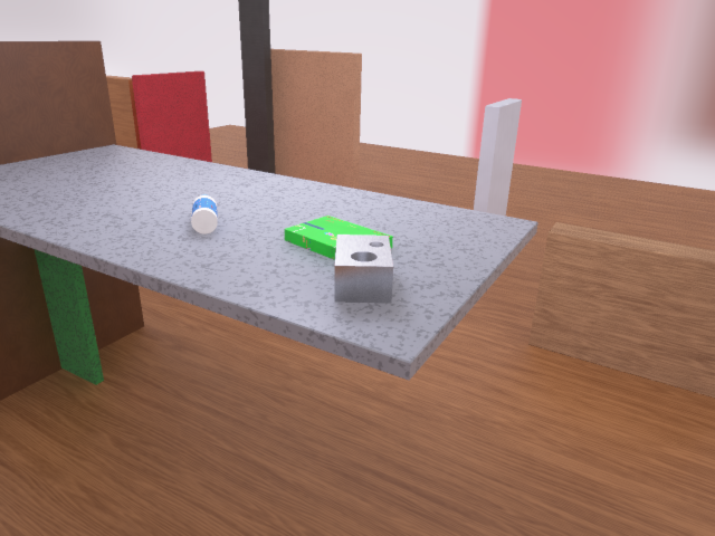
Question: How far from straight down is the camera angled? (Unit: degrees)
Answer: 66°

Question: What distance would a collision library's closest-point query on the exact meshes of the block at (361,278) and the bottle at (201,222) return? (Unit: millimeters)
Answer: 299 mm

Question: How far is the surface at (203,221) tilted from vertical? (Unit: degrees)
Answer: 0°

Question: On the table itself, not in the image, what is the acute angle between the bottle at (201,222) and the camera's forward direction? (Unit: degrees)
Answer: 15°

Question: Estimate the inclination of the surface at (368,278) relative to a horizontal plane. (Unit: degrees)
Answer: 90°

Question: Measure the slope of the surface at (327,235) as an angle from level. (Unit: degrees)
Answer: 0°

